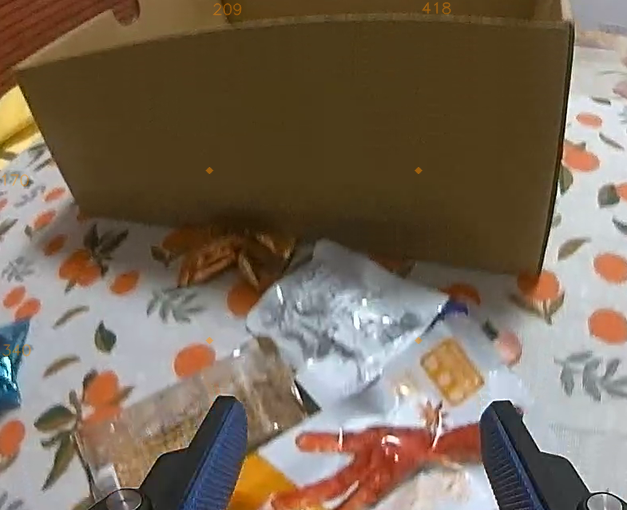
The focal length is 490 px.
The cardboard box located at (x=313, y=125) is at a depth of 202 millimeters.
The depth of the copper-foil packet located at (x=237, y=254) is 245 millimeters.
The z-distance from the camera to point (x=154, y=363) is 222 millimeters.
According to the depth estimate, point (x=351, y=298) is 198 millimeters from the camera.
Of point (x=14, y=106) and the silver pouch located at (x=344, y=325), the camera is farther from point (x=14, y=106).
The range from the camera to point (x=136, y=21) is 335 millimeters.
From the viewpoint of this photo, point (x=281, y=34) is 175 millimeters away.
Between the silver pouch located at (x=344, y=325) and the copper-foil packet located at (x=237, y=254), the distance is 79 millimeters.
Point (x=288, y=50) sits 179 millimeters from the camera.
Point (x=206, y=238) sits 271 millimeters from the camera.
